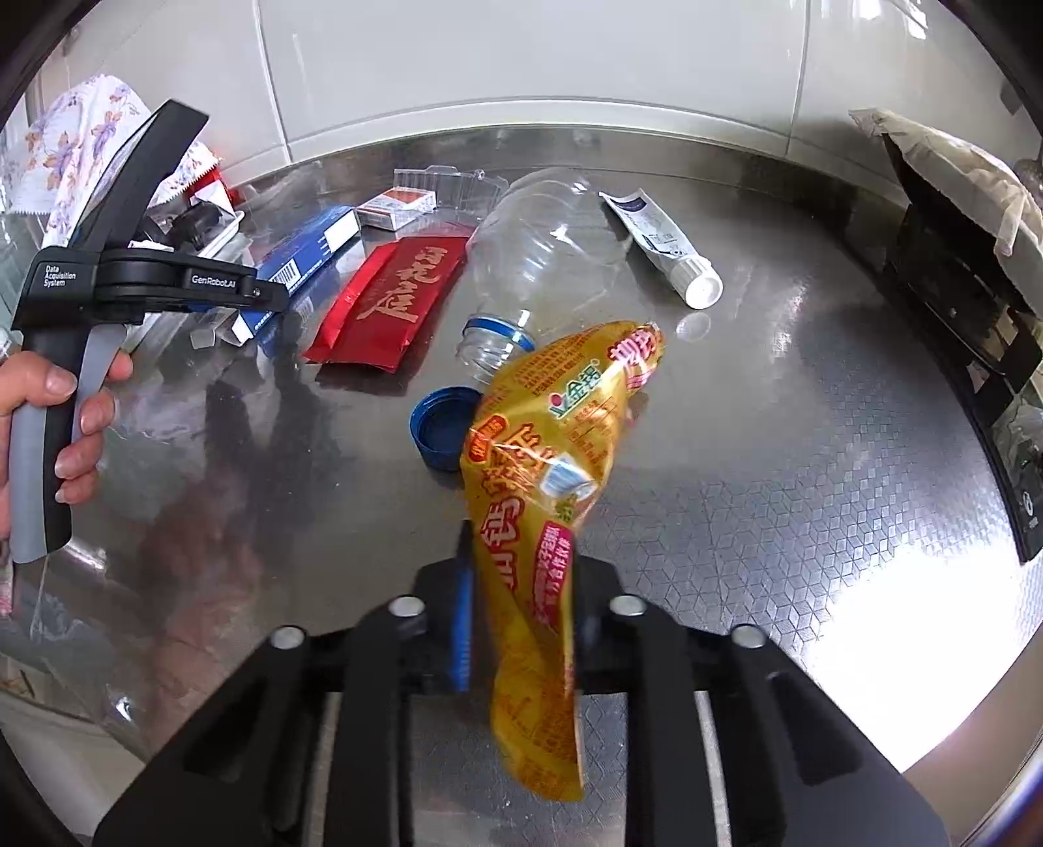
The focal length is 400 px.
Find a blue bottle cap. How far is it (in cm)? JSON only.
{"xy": [440, 421], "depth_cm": 14.9}
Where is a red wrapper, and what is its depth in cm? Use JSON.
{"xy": [378, 313], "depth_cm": 18.3}
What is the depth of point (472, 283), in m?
0.219
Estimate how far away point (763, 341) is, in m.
0.184
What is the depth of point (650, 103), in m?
0.290
